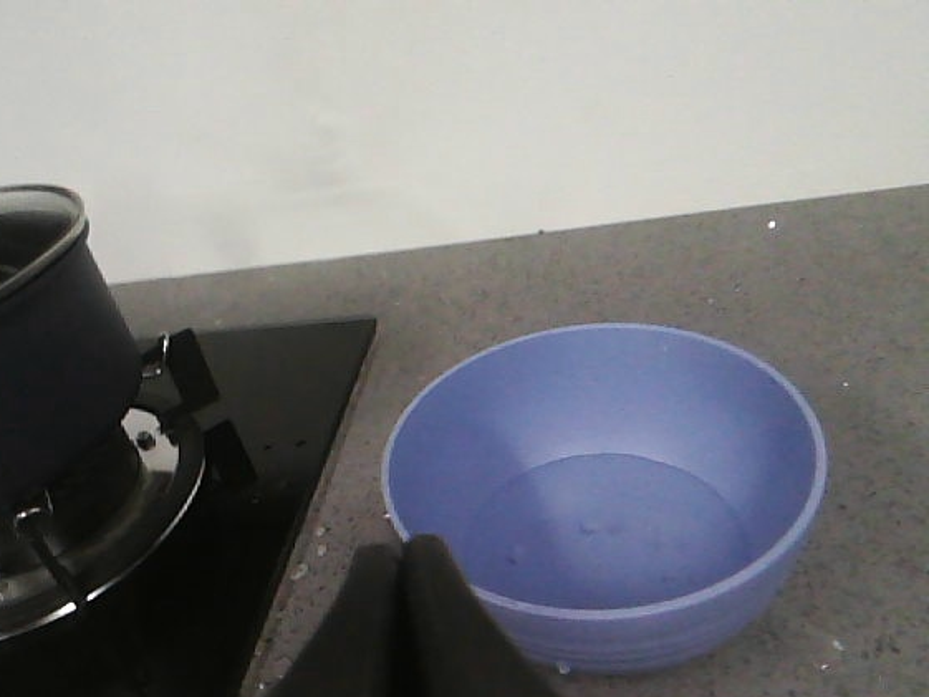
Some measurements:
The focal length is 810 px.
find the forward offset of the bowl at x=618, y=479 from the fingertips along the gripper's pointing direction
Report lengths in cm.
Roughly 21.0 cm
depth of the pot at x=7, y=363
Report lengths in cm.
Roughly 31.5 cm
In this wrist-cam shot, is the bowl at x=618, y=479 right of the fingers? True or false?
True
How far do I need to slide sideways to line up with the pot at x=7, y=363? Report lengths in cm.
Left: 15.1 cm
